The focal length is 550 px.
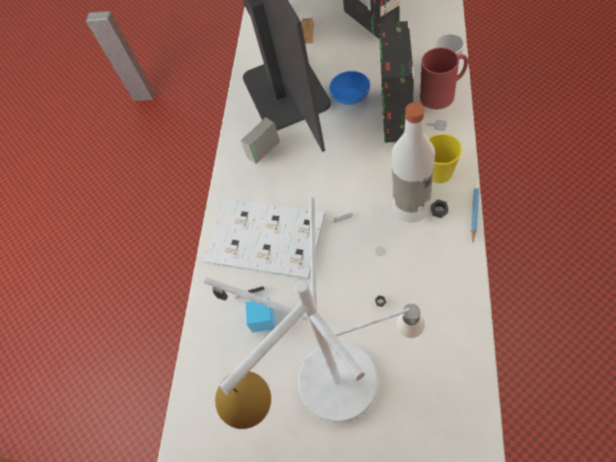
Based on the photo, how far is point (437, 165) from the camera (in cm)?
109.1

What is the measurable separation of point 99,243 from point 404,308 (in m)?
1.63

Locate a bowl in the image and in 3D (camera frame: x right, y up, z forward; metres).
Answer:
(349, 87), at (0.102, 0.349, 1.328)

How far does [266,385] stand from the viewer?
2.110 feet

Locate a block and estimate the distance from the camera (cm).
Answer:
(308, 30), 142.4 cm

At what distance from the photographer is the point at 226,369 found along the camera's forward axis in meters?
1.03

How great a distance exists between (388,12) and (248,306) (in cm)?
80.0

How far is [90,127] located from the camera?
243.1cm

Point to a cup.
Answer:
[445, 154]

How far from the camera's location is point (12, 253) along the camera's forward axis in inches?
84.78

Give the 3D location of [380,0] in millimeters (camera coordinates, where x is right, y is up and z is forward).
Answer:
(171, 543, 1290)

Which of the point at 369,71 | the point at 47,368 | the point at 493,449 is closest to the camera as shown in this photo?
the point at 493,449

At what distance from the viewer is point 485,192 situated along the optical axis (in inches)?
77.99

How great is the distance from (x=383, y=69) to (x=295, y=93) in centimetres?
21.5

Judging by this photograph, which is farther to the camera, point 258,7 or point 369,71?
point 369,71

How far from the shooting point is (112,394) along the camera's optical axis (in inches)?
71.38

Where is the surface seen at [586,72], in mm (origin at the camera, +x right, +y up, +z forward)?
(1111, 631, 2182)

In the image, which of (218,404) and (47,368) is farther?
(47,368)

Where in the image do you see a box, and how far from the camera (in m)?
(260, 141), 1.221 m

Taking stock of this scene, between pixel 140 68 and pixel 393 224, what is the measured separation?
5.387 ft

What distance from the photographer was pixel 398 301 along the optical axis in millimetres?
1048
